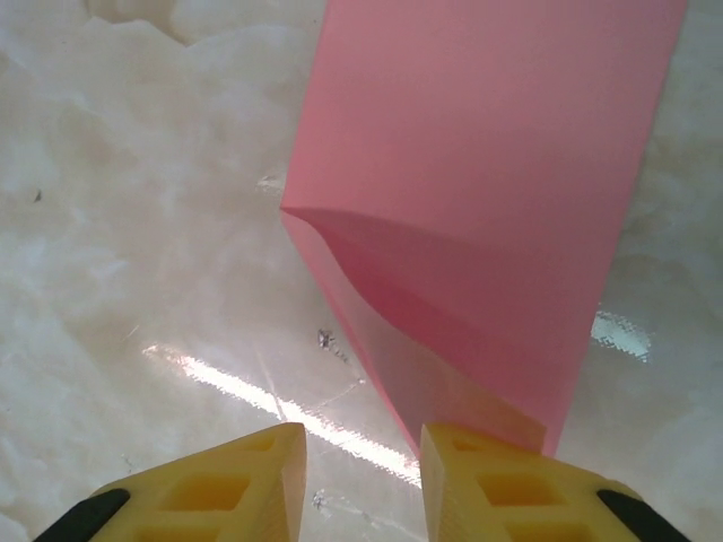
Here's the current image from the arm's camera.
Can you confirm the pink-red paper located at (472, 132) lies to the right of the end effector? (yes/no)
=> yes
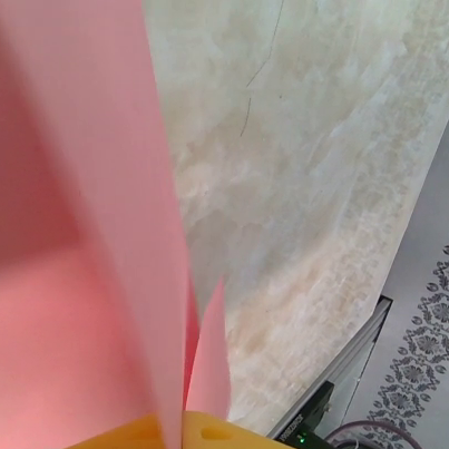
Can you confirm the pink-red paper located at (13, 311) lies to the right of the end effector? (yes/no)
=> no
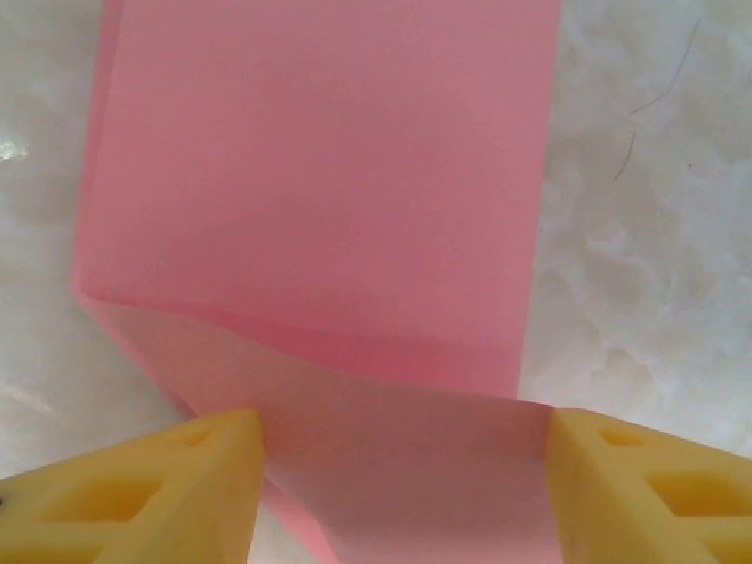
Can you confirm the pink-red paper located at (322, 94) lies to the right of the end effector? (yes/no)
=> no
